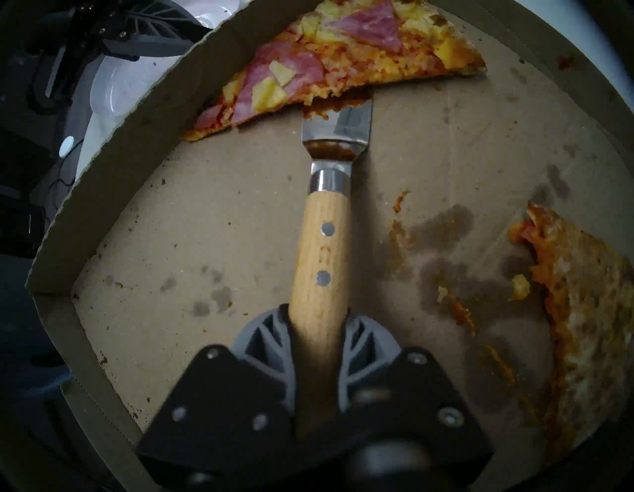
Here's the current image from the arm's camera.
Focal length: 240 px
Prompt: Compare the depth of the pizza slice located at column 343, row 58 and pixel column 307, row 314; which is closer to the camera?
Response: That would be pixel column 307, row 314.

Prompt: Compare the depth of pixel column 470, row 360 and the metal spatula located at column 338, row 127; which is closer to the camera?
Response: That would be pixel column 470, row 360.

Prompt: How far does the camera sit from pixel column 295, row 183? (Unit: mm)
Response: 154 mm from the camera.

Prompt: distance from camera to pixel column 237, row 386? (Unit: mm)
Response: 63 mm.

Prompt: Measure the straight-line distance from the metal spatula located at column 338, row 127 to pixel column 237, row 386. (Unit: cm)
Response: They're about 14.7 cm apart.

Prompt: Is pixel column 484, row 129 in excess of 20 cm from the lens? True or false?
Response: False

